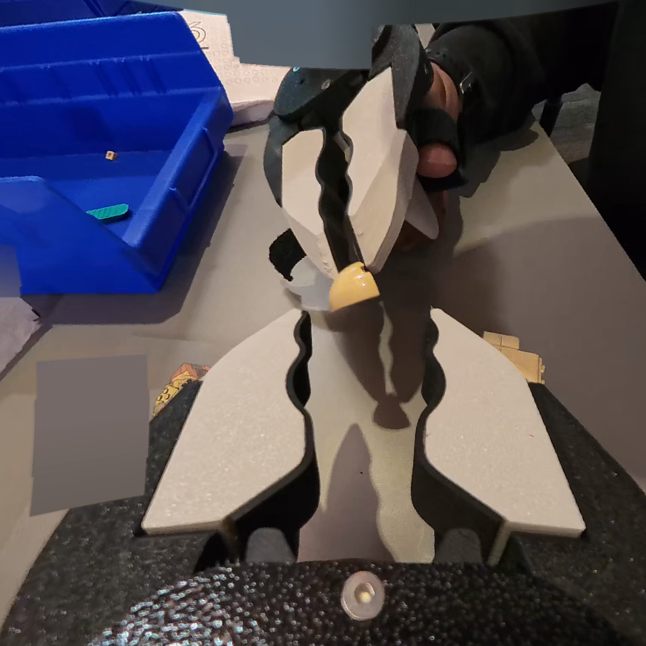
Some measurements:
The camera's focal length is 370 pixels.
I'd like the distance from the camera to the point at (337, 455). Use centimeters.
about 19.6 centimeters
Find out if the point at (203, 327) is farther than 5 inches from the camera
yes
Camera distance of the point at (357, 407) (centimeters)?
about 21.0 centimeters
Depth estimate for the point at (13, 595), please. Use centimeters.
about 18.9 centimeters
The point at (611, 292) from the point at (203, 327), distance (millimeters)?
about 272 millimeters
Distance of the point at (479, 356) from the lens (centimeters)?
about 9.5 centimeters
